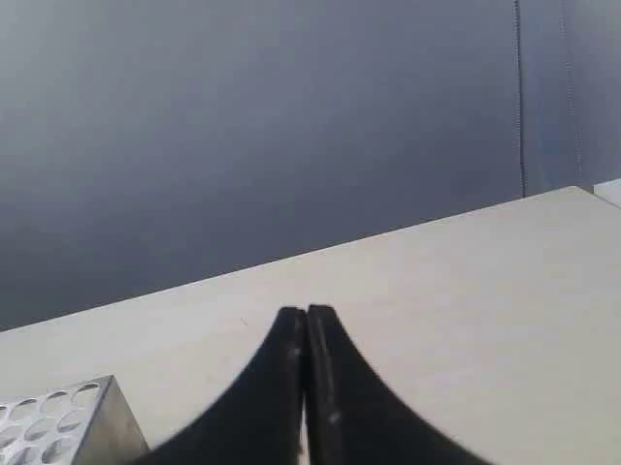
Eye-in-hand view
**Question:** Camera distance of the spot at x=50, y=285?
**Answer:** Maybe 103.9 cm.

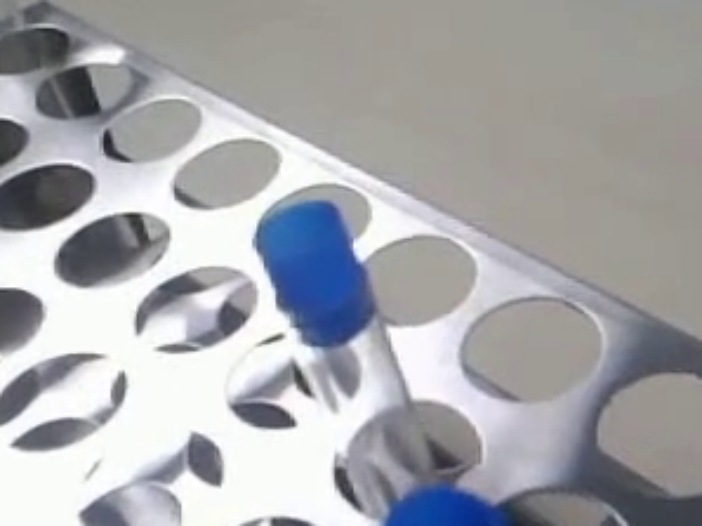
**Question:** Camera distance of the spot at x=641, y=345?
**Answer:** Maybe 16.6 cm.

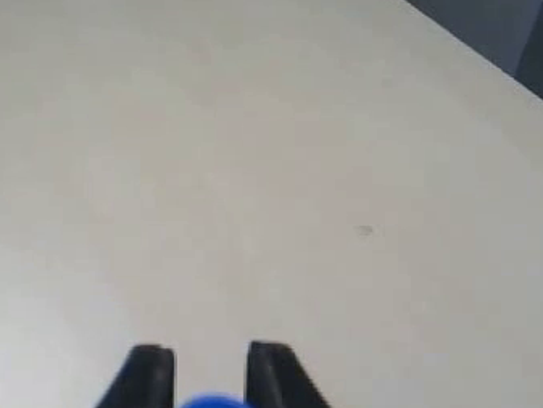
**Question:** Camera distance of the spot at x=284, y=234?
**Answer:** Maybe 41.8 cm.

